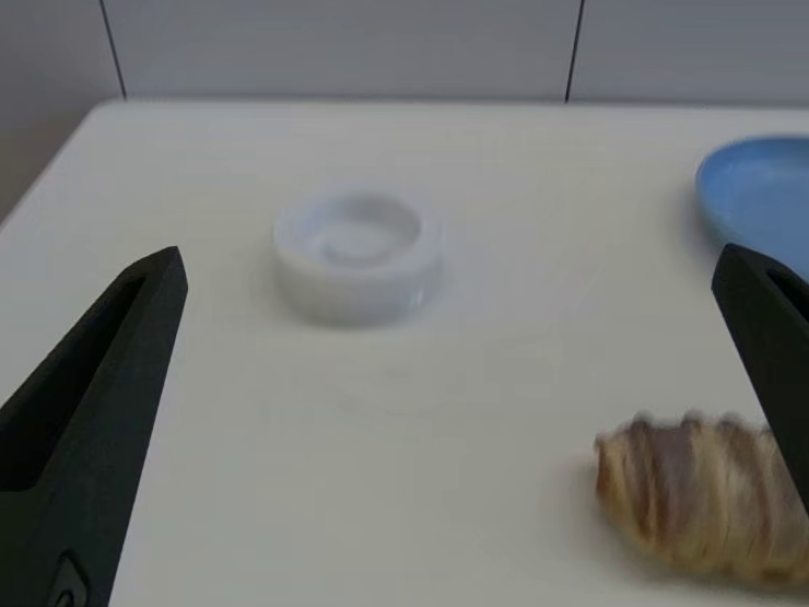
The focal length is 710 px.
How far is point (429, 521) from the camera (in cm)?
31.2
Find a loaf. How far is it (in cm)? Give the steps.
Position in the image: (696, 497)
Edges: (707, 578), (732, 414)
Apparent span = √((732 − 707)² + (578 − 414)²) = 166 px
Physical span ≈ 6.9 cm
Distance from the camera = focal length × physical span / apparent span = 710 × 6.9 / 166 = 29.5 cm
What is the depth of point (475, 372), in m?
0.380
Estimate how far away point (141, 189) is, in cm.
52.0
